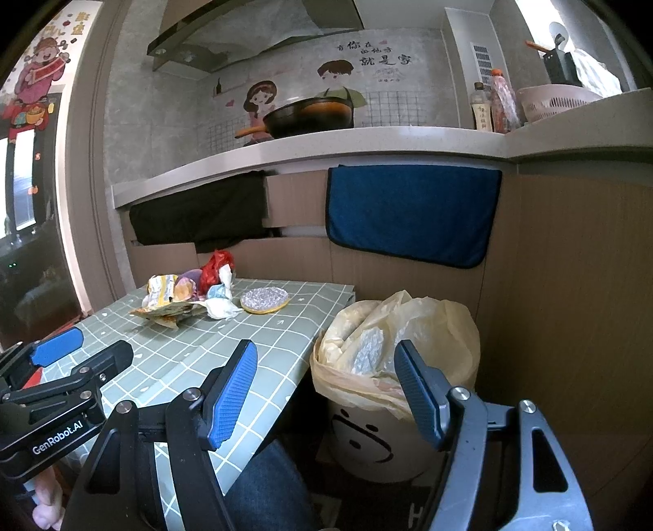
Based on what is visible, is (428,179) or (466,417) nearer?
(466,417)

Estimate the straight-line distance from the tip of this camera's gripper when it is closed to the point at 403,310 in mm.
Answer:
204

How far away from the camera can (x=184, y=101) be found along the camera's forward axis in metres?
0.984

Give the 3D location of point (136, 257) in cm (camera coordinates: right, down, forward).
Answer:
(-79.6, -8.0, 84.2)

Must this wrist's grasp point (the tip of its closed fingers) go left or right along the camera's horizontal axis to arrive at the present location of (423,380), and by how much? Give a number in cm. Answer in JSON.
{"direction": "right", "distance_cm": 3.6}

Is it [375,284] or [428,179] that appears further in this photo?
[375,284]

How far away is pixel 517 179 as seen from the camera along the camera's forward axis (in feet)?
1.177

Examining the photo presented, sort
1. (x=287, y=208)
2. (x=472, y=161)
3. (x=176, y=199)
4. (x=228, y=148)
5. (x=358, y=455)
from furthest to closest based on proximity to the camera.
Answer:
(x=228, y=148) > (x=176, y=199) > (x=287, y=208) > (x=472, y=161) > (x=358, y=455)

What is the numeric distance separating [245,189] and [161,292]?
0.315 m

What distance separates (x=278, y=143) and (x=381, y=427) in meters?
0.562

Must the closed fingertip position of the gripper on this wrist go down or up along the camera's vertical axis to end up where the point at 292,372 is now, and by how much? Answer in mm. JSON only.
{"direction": "down", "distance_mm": 95}

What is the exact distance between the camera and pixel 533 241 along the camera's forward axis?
1.075ft

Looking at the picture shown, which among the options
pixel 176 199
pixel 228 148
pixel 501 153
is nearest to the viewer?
pixel 501 153

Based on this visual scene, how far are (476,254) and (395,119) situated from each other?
73.6 centimetres

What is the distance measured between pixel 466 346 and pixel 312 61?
49.72 inches

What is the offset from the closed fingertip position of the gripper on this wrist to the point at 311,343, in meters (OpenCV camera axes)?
(-0.023, 0.071, 0.266)

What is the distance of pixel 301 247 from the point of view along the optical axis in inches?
23.59

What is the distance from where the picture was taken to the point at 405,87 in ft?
2.629

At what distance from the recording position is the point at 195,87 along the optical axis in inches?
40.22

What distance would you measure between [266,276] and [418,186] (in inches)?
17.24

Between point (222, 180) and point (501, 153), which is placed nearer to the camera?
point (501, 153)

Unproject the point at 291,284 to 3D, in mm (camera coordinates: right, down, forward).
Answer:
(-82, 18, 613)

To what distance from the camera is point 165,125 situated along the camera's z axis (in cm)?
92.2

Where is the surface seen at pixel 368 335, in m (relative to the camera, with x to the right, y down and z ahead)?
(0.054, 0.073, 0.305)

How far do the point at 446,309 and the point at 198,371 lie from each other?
0.360 meters

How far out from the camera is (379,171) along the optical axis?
1.571 feet

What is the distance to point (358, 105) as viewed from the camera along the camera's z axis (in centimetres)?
89.8
